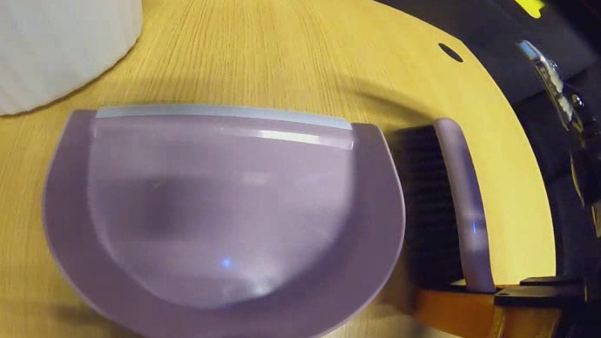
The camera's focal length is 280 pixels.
Given the spot at pixel (142, 280) and the spot at pixel (333, 205), the farther one from the lens is the spot at pixel (333, 205).
The camera depth at the dustpan seen at (329, 222) is 15 cm.
Looking at the spot at pixel (226, 242) and the spot at pixel (421, 329), the camera sits closer to the spot at pixel (226, 242).
From the viewpoint of this photo, the spot at pixel (124, 246) is 11 cm away.
The distance from the camera to the spot at pixel (289, 253) is 13 cm.
As the crow flies, the spot at pixel (64, 285) to the dustpan seen at (329, 222) is 15 cm.
The camera sees the spot at pixel (64, 285) at a depth of 10 cm.
The distance separating the spot at pixel (333, 205) and the spot at pixel (226, 242) is roughly 6 cm.
